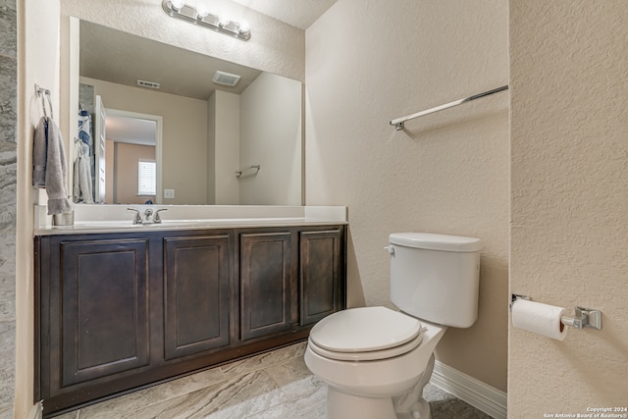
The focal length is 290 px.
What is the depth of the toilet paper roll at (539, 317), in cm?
66.2
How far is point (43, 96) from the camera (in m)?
1.216
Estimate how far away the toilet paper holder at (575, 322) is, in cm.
62.2
